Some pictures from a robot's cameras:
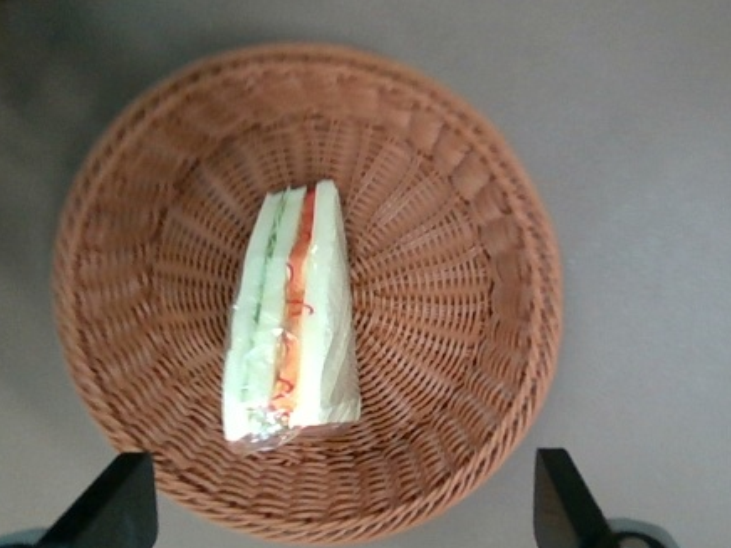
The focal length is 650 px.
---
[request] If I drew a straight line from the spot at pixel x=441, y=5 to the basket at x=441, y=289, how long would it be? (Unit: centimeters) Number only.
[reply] 17.8
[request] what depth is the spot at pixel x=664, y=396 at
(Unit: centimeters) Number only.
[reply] 41.9
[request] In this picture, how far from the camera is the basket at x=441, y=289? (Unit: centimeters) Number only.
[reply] 41.4
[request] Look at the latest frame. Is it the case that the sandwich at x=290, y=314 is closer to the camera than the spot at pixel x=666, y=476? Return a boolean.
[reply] true
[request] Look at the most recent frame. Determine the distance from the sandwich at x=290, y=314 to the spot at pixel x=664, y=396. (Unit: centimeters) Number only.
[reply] 25.7
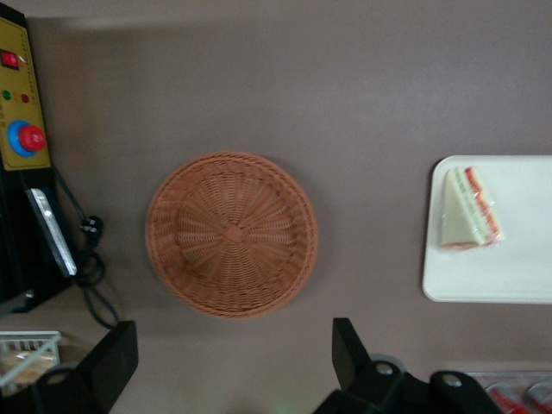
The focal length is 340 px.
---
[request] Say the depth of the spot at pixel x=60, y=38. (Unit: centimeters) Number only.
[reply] 58.3
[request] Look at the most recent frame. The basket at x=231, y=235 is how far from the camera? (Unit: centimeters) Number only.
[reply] 61.7
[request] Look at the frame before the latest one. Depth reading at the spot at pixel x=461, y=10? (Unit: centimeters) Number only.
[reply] 39.5
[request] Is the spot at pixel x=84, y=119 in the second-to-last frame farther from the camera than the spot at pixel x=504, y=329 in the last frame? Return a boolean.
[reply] false
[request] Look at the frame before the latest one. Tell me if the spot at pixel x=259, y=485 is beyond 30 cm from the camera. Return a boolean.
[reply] true
